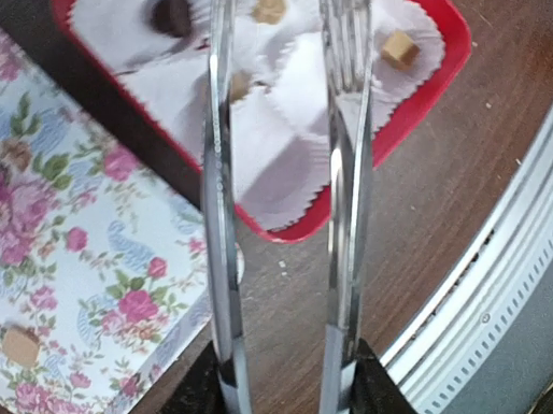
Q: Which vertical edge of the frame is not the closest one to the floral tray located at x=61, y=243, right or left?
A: Right.
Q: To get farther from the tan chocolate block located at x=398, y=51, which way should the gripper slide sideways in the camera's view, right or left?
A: Left.
